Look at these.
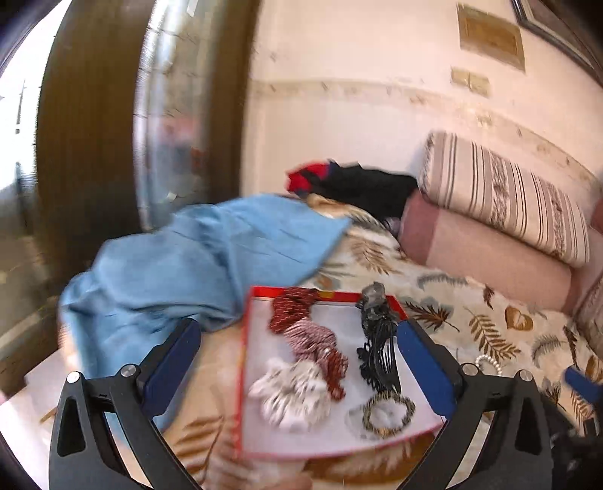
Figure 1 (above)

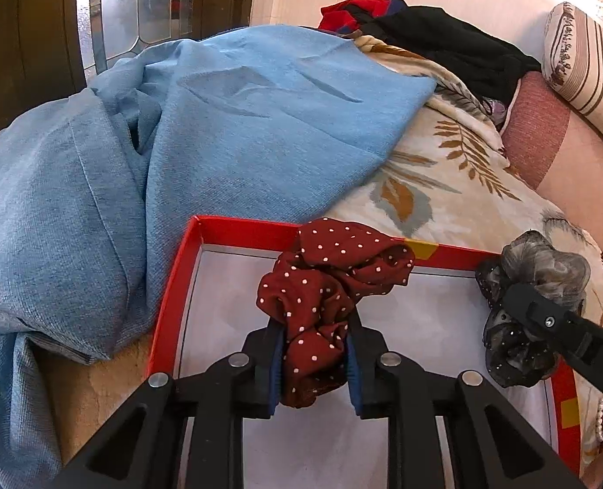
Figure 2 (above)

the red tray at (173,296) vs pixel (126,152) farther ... Pixel (126,152)
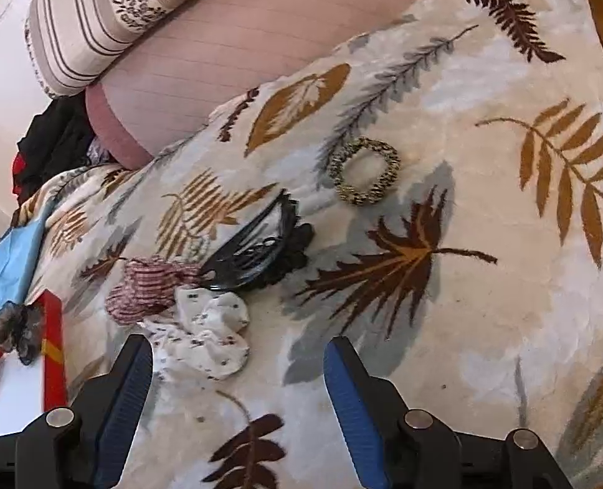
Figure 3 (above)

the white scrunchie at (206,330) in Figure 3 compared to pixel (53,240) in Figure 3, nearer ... The white scrunchie at (206,330) in Figure 3
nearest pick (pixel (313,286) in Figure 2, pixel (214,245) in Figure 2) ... Pixel (313,286) in Figure 2
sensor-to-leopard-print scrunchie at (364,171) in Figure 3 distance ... 11.6 inches
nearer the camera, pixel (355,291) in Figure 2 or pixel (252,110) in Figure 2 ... Pixel (355,291) in Figure 2
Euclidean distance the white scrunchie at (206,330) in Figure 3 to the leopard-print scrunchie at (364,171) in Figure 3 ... 6.7 inches
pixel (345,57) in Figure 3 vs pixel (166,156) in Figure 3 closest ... Pixel (345,57) in Figure 3
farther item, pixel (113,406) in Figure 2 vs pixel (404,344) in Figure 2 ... Pixel (404,344) in Figure 2
